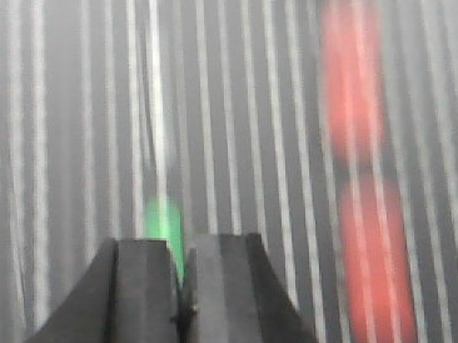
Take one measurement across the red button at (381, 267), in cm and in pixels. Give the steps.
True span ≈ 3.8 cm
Endpoints: (346, 272), (405, 265)
Apparent span = √((405 - 346)² + (272 - 265)²) = 59 px
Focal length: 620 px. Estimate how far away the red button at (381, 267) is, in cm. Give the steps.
Depth = focal length · true span / apparent span = 620 · 3.8 / 59 = 39.9 cm
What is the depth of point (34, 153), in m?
0.417
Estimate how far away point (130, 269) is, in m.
0.105
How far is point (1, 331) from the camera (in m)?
0.397
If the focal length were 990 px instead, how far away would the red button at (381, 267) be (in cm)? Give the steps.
Depth = focal length · true span / apparent span = 990 · 3.8 / 59 = 63.8 cm
